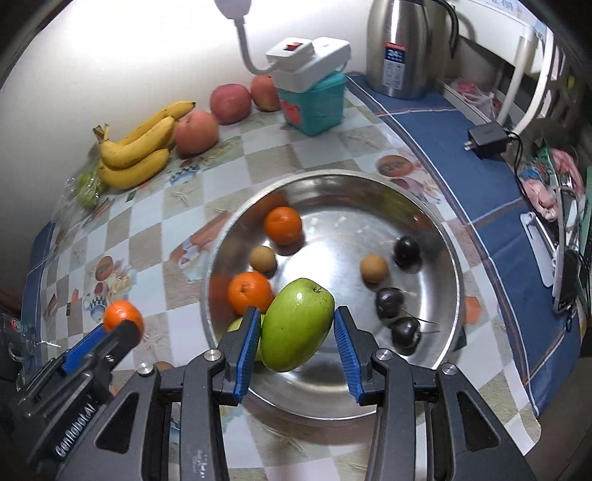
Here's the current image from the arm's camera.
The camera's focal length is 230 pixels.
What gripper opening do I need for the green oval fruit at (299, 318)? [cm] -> about 3.4 cm
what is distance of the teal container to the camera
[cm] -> about 25.2 cm
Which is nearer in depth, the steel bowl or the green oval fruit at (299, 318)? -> the green oval fruit
